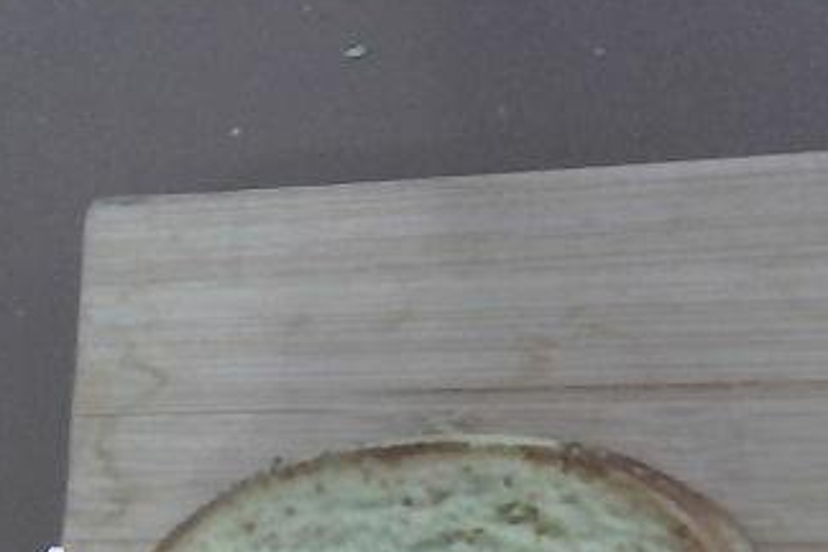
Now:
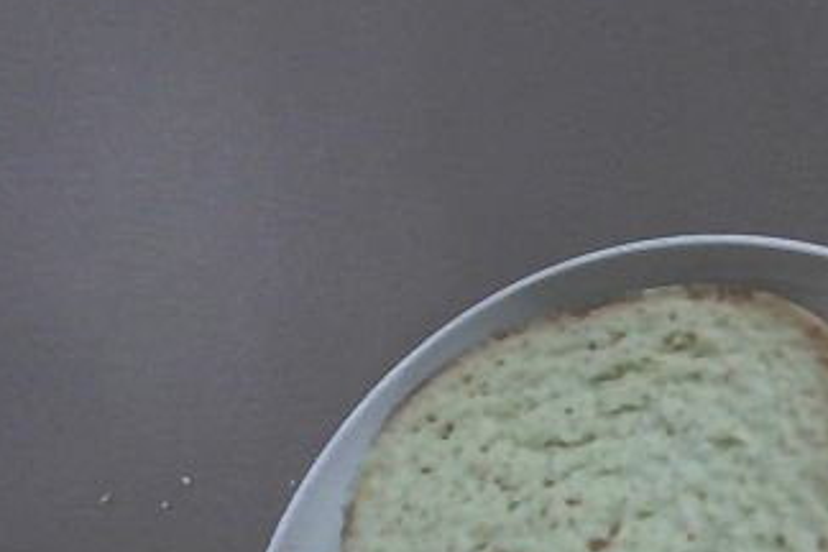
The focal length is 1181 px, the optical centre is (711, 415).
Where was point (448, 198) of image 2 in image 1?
out of view
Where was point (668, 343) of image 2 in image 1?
moved
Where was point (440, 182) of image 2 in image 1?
out of view
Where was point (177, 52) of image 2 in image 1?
out of view
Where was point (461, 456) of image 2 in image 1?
moved
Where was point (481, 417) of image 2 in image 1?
moved
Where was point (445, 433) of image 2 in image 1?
moved
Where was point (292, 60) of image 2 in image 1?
out of view
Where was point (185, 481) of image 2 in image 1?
out of view
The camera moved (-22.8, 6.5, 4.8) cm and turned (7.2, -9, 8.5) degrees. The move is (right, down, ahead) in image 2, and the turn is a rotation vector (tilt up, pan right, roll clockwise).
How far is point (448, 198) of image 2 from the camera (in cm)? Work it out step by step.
Match in image 1: out of view, so can't triangulate
Estimated depth ≈ 29.5 cm
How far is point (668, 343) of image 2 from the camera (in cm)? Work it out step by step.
Match in image 1: it moved, so can't triangulate
Estimated depth ≈ 17.9 cm
